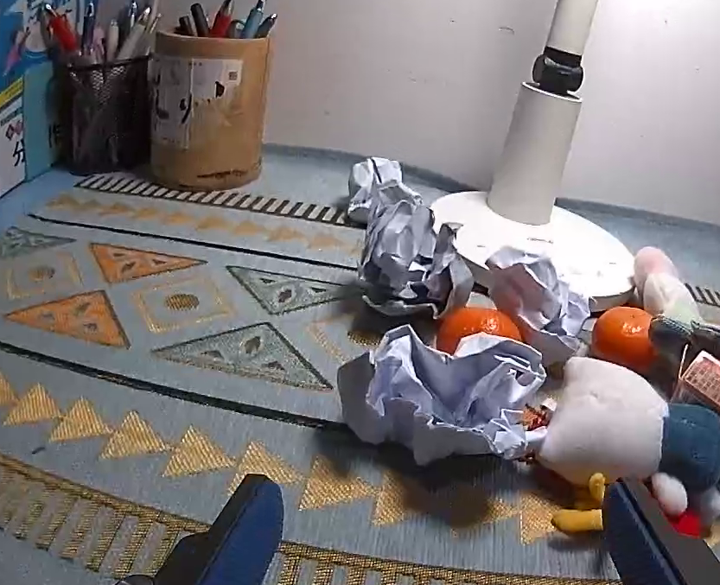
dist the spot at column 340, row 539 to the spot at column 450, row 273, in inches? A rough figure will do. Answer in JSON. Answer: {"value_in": 5}
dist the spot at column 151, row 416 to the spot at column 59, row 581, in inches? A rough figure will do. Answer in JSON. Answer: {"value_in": 3}
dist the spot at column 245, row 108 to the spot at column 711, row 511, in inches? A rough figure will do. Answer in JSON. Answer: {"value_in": 15}
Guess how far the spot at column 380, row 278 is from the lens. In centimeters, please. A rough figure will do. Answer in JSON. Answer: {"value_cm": 26}
